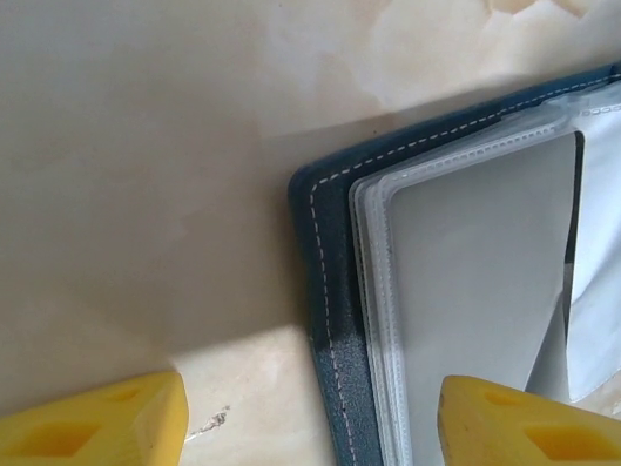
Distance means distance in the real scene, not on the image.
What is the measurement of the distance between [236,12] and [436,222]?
0.197 feet

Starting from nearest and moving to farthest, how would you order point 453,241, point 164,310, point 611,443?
point 611,443
point 164,310
point 453,241

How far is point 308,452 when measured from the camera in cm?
12.0

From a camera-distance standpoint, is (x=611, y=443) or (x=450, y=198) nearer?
(x=611, y=443)

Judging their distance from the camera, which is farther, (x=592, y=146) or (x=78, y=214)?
(x=592, y=146)

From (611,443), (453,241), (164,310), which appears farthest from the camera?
(453,241)

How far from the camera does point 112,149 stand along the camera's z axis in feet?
0.237

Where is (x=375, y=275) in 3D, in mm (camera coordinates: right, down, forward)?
(14, 9, 99)

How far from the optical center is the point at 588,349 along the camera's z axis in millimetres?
155

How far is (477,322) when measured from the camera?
0.122m

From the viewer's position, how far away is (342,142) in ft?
0.307

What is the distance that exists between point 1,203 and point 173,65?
0.108 feet

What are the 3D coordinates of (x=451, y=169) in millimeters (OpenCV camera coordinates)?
(30, -14, 99)

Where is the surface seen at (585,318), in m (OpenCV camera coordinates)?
(0.088, 0.027, 0.147)

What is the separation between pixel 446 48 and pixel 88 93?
2.86 inches

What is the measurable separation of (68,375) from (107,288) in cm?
1.7

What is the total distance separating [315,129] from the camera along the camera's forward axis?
90 millimetres

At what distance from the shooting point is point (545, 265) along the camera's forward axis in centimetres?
12.7

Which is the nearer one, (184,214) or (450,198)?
(184,214)

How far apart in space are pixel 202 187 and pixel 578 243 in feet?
0.356

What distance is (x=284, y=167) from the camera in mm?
89

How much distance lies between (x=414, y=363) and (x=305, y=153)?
0.061 metres

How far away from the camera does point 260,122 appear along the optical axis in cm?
8.3
